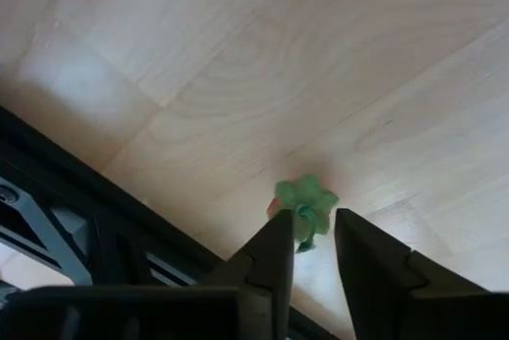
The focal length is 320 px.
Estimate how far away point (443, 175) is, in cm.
11.7
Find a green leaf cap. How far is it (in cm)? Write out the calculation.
Position in the image: (303, 204)
Endpoints: (283, 181), (325, 234)
Apparent span = sqrt((325 - 283)^2 + (234 - 181)^2) = 68 px
Physical span ≈ 2.6 cm
Distance = focal length * physical span / apparent span = 320 * 2.6 / 68 = 12.2 cm
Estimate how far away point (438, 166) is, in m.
0.114
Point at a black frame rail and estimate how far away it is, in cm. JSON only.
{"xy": [77, 231], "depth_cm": 13.5}
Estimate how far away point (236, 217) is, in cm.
14.5
